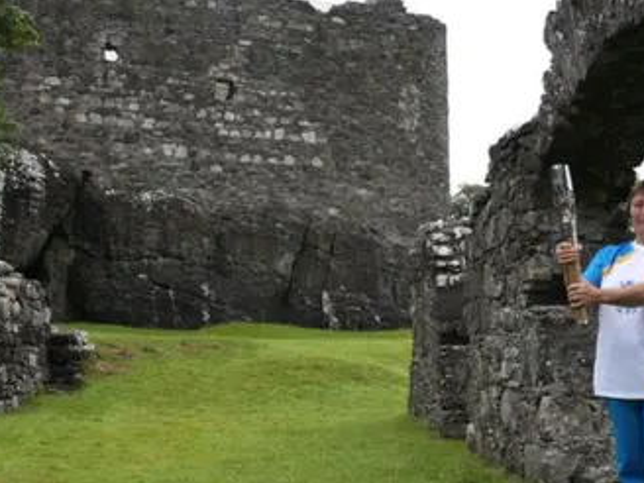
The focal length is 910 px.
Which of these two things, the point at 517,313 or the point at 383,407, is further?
the point at 383,407

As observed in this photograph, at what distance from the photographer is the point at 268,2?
2524 cm

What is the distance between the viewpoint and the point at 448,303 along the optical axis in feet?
33.7

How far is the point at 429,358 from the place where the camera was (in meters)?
10.7

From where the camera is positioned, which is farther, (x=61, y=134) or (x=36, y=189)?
(x=61, y=134)

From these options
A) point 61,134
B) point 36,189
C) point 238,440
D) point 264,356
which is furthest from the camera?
point 61,134

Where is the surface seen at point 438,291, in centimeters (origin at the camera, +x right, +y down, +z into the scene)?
(130, 56, 1028)

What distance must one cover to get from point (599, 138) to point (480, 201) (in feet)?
6.61

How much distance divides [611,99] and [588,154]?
0.66m

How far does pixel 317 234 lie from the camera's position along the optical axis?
75.7 ft

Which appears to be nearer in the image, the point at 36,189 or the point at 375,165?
the point at 36,189

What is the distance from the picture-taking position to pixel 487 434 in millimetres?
8125

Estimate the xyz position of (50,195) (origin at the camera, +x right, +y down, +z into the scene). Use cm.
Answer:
(-581, -98, 1935)

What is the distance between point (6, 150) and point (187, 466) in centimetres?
802

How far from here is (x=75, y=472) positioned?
23.4 feet

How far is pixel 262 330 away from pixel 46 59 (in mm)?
9066

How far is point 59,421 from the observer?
1033 centimetres

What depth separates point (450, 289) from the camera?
10.2 meters

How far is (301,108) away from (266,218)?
3.98 m

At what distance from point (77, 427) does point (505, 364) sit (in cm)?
486

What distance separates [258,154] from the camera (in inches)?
957

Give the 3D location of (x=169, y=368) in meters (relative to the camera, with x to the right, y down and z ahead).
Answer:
(-2.39, 1.99, 14.28)

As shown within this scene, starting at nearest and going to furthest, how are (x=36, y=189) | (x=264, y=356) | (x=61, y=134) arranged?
1. (x=264, y=356)
2. (x=36, y=189)
3. (x=61, y=134)
